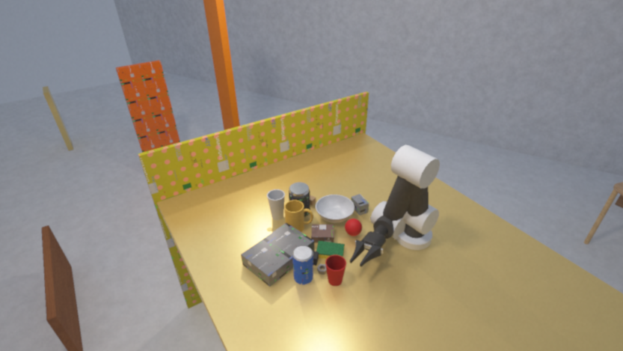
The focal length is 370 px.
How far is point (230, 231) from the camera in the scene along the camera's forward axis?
1.45m

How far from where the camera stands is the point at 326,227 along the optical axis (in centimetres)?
142.4

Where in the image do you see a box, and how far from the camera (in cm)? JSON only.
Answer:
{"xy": [275, 254], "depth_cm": 128.1}

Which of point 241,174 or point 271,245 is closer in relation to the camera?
point 271,245

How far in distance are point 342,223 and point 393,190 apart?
305 millimetres

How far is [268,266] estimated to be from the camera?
1237mm

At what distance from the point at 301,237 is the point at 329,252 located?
0.11 metres

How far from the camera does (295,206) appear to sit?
4.759 ft

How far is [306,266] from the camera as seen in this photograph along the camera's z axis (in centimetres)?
118.6

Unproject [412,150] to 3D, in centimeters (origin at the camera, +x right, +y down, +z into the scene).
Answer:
(31.7, -7.9, 115.9)

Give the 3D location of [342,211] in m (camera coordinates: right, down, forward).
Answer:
(0.131, 0.150, 1.539)

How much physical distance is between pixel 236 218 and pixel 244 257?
0.28 metres

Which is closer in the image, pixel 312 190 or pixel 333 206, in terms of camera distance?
pixel 333 206

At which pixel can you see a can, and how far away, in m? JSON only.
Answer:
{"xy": [303, 265], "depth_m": 1.179}

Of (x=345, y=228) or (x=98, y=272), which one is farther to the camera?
(x=98, y=272)

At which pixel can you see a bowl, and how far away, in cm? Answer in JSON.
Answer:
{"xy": [334, 208], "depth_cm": 155.5}

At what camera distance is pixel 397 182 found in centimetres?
122.1

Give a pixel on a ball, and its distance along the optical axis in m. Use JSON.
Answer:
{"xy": [353, 227], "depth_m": 1.385}

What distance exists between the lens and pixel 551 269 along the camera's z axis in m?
1.28

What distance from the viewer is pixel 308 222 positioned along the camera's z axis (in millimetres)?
1446

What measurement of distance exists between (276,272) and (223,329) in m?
0.24
